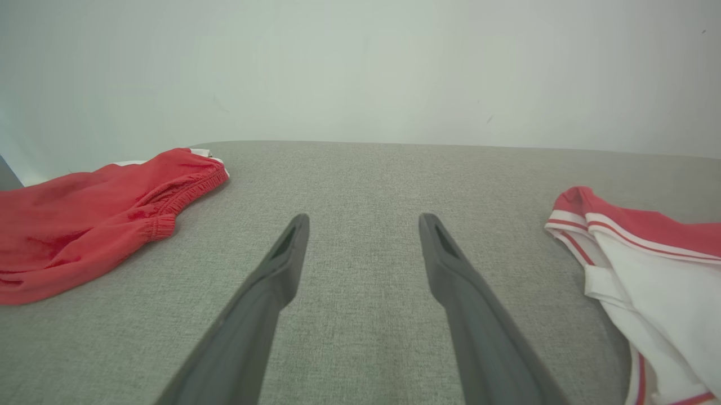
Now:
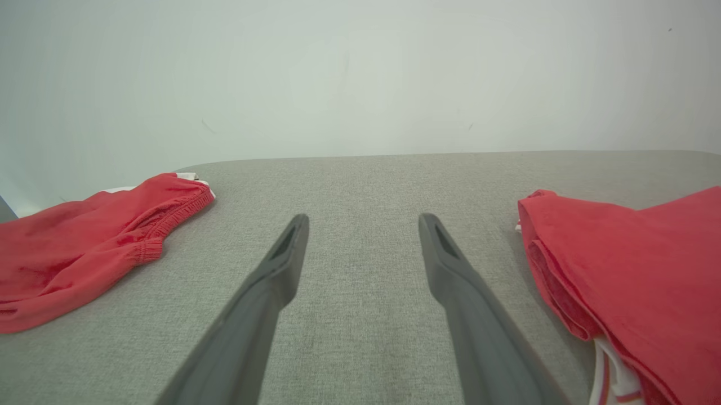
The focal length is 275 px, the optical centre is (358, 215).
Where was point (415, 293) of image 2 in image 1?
hidden
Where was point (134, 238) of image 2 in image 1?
[145, 214]
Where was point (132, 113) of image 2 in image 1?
[143, 87]
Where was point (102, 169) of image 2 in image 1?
[110, 143]
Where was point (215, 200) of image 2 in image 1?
[229, 179]
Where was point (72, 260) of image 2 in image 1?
[80, 232]
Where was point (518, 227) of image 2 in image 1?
[549, 225]
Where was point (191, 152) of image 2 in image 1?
[201, 129]
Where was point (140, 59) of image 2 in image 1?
[154, 30]
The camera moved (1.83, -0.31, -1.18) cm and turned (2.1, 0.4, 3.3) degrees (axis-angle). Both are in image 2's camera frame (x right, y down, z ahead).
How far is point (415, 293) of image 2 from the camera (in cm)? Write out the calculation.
Match in image 1: hidden, so can't triangulate
Depth by eye ≈ 21.4 cm
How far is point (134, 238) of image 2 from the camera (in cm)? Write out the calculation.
Match in image 1: (145, 214)
Lens distortion: small
With the camera's turn undone = (145, 214) rotated by (-2.1, -0.4, -3.3) degrees = (142, 237)
Shift in x = 142 − 134 = 8 px, too small to triangulate
Depth by eye ≈ 26.0 cm
